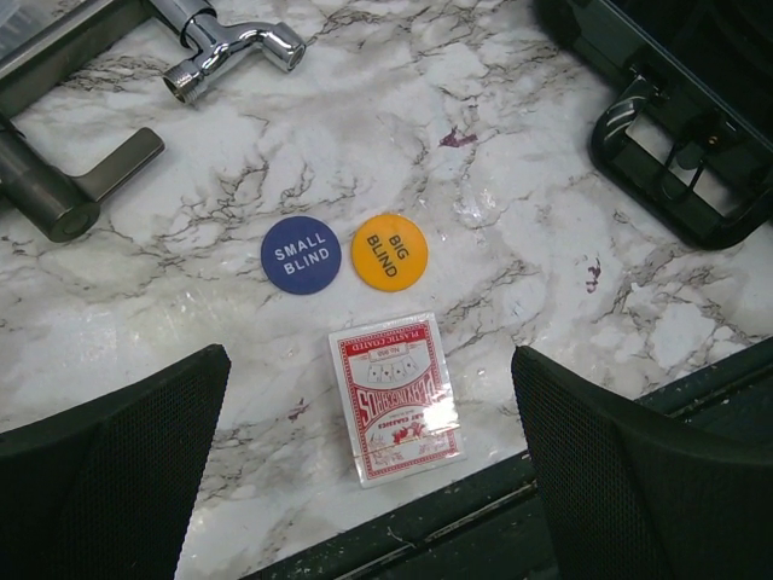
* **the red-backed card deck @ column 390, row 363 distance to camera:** 10.8 inches.
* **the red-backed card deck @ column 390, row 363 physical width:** 2.5 inches.
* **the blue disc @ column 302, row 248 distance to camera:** 11.2 inches.
